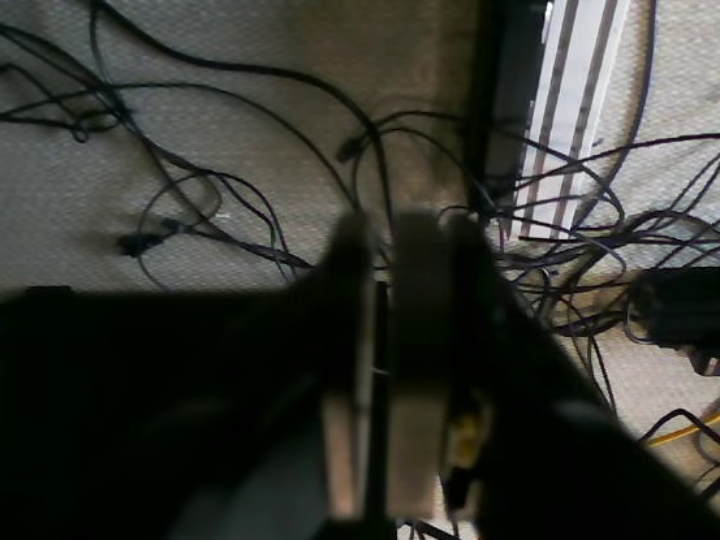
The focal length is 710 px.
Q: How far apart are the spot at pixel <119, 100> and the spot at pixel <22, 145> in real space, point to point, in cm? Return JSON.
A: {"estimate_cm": 11.7}
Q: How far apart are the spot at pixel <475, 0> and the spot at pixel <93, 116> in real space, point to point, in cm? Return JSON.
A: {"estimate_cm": 37.6}
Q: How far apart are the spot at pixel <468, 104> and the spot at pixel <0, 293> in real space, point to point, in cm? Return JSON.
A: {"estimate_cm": 59.2}
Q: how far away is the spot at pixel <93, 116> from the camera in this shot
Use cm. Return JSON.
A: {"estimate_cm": 70.5}
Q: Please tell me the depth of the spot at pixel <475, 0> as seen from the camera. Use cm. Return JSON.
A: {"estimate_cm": 60.6}
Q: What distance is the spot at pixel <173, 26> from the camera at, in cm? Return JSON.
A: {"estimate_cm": 64.4}
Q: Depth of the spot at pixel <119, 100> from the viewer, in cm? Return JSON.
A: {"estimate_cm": 69.4}
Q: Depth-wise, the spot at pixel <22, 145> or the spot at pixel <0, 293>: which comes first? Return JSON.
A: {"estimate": "spot at pixel <22, 145>"}
